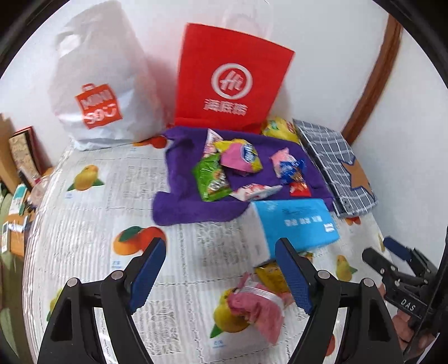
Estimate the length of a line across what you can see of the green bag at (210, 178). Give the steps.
Physical size ≈ 5.2 cm
Opposite edges: (196, 183), (225, 174)
Size in pixels = √((225 - 196)² + (183 - 174)²) = 30 px
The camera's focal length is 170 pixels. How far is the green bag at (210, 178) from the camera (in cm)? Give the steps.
Distance = focal length · physical size / size in pixels = 170 · 5.2 / 30 = 29.5 cm
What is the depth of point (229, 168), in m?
0.34
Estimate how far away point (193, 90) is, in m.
0.31
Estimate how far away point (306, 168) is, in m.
0.40
